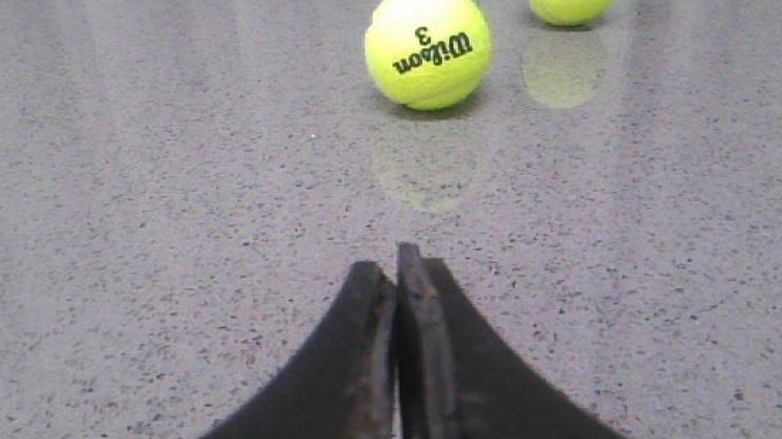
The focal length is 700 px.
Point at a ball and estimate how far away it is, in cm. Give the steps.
Pixel: (428, 33)
Edges: (369, 25), (486, 67)
Size in pixels = sqrt((486 - 369)^2 + (67 - 25)^2) = 124 px
Actual size: about 6.6 cm
Distance from the camera = focal length * actual size / size in pixels = 700 * 6.6 / 124 = 37.3 cm
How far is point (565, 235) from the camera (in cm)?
27.3
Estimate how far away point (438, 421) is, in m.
0.08
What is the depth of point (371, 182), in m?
0.32
